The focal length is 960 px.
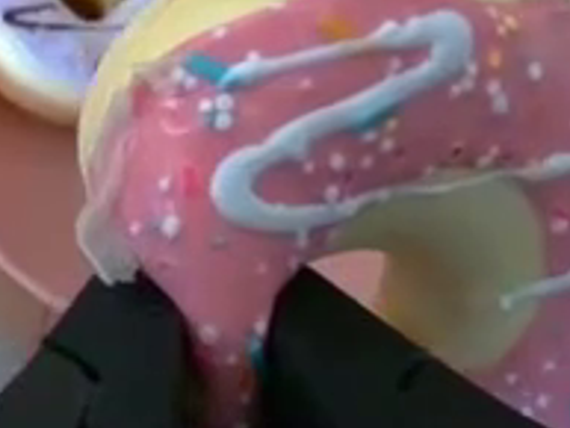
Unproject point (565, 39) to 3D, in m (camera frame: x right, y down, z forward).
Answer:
(0.028, -0.018, 0.100)

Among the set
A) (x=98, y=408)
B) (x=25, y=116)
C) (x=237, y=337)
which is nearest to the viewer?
(x=98, y=408)

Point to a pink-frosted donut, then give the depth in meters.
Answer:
[403,205], 0.096 meters

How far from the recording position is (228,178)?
0.280ft

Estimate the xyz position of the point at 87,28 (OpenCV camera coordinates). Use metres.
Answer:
(-0.064, -0.060, 0.298)

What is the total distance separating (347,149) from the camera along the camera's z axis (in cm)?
9.0

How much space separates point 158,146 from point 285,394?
0.081ft

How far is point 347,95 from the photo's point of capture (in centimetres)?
8.9

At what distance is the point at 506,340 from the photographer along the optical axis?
108 millimetres

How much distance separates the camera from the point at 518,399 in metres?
0.11

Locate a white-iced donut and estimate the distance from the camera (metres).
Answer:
(60, 4), 0.298 metres

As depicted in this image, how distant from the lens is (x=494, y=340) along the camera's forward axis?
0.353 ft

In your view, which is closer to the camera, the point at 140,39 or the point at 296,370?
the point at 296,370

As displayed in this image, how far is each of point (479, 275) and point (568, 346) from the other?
0.01 meters

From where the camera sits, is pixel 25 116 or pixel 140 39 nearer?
pixel 140 39

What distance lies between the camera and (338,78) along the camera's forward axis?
89mm

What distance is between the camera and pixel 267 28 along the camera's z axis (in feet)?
0.30

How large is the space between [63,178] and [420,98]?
0.22m
